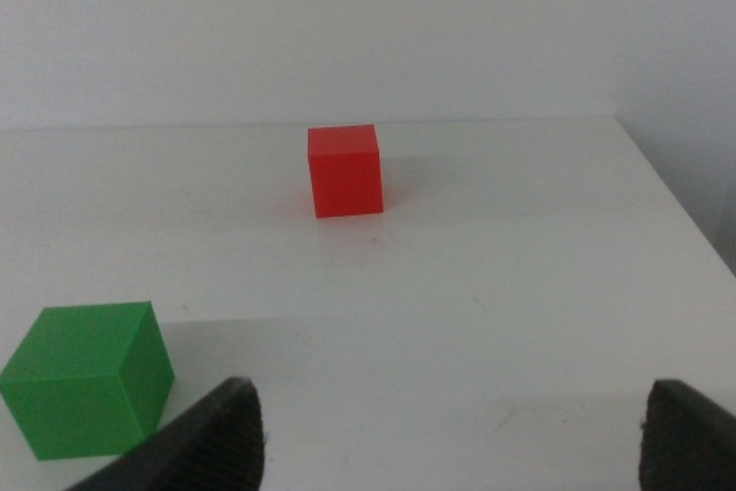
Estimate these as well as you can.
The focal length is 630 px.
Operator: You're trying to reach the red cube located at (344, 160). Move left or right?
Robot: Left, as far as I can tell.
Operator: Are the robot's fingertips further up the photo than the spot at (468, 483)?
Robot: Yes.
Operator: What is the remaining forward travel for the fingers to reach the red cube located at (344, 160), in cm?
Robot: Still 35.0 cm.
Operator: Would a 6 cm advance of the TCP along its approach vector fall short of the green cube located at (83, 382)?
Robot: yes
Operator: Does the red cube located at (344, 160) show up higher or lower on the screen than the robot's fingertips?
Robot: In the image, the red cube located at (344, 160) appears higher than the robot's fingertips.
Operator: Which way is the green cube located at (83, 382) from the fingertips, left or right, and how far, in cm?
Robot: Should be 15.2 cm to the left.
